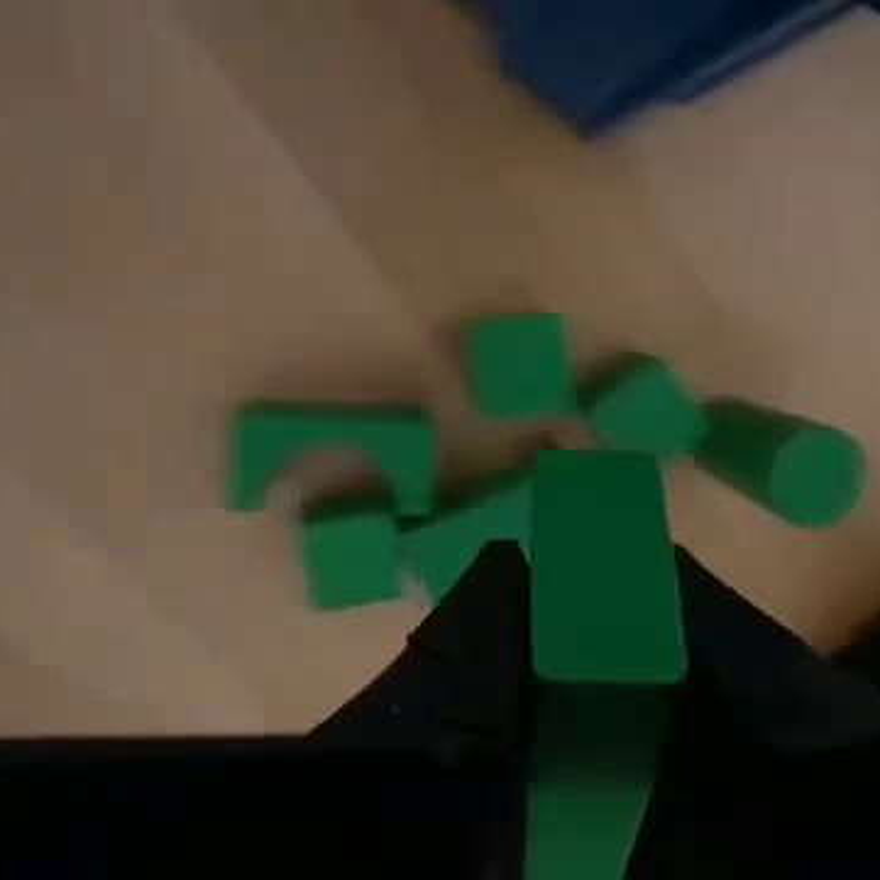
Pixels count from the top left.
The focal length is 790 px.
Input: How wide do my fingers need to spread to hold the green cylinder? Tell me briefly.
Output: I'd put it at 28 mm.
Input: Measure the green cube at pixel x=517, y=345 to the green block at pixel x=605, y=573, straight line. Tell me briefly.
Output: ~158 mm
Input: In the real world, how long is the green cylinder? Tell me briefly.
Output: close to 51 mm
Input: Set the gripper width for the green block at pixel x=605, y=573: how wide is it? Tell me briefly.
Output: Somewhere near 15 mm.
